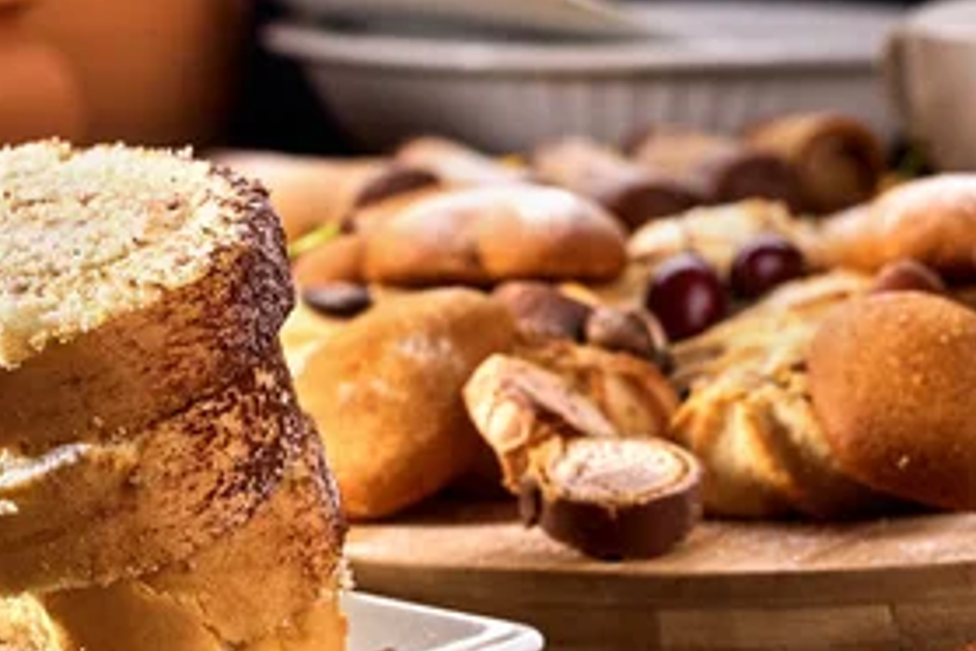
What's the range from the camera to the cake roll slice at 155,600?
About 660 millimeters.
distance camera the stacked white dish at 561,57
About 1159 millimeters.
